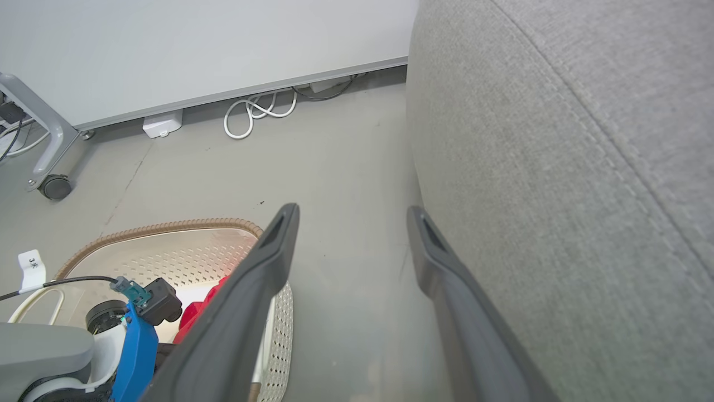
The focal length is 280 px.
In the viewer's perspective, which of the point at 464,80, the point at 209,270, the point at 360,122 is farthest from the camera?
the point at 360,122

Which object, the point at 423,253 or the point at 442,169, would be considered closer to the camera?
the point at 423,253

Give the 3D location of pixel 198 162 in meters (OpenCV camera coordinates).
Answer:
(-0.368, -0.087, 0.639)

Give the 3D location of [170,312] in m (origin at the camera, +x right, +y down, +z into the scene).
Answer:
(-0.186, 0.115, 0.272)

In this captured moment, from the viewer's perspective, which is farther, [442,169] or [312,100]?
[312,100]

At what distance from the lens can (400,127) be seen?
610mm

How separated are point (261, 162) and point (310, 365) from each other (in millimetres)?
418

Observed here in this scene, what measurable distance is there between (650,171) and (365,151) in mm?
510

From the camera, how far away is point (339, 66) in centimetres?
63.5

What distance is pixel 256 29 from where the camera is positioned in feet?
1.812

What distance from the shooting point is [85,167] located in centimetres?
69.9

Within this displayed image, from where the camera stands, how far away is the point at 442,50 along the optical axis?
22.9cm

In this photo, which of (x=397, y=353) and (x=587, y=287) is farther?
(x=397, y=353)

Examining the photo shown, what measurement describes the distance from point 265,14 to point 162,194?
44.1cm

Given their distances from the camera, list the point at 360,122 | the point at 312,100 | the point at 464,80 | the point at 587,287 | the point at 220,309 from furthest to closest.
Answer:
the point at 312,100
the point at 360,122
the point at 464,80
the point at 587,287
the point at 220,309

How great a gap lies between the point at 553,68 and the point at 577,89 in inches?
0.77

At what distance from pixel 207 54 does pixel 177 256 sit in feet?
1.474

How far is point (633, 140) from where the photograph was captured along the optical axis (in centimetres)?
9.5

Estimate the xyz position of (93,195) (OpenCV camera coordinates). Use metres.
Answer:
(-0.623, -0.009, 0.629)

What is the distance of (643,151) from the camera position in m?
0.092

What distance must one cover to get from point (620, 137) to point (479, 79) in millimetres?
95

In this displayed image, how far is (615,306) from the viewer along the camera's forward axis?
0.285ft

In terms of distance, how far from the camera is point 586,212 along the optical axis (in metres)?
0.101
